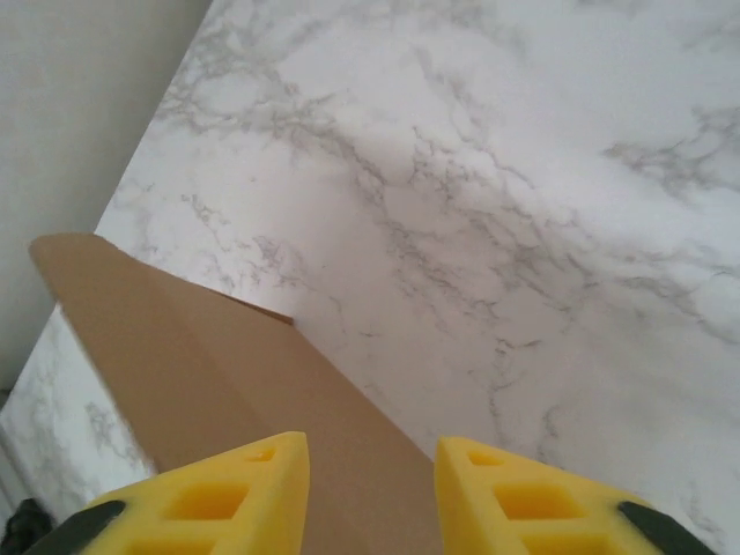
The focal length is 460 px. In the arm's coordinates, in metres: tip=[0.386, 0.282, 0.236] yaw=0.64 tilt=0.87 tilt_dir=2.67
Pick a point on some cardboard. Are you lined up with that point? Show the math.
Cardboard: at (209, 372)
Going straight down, the gripper lands at: (544, 443)
Error right in the picture ≈ -0.123 m
Error up in the picture ≈ 0.033 m
Picture right, in the arm's axes = (cos(yaw), sin(yaw)) = (cos(0.64), sin(0.64)) = (0.802, 0.597)
Picture up, in the arm's axes = (-sin(yaw), cos(yaw)) = (-0.597, 0.802)
Move = error right × picture right + error up × picture up = -0.123 × (0.802, 0.597) + 0.033 × (-0.597, 0.802) = (-0.118, -0.047) m
Target = tip + move = (0.386, 0.282) + (-0.118, -0.047) = (0.268, 0.235) m
Distance to move = √((-0.118)² + (-0.047)²) = 0.127 m
Lined up (within 0.02 m)? 0.127 ≥ 0.02, so no
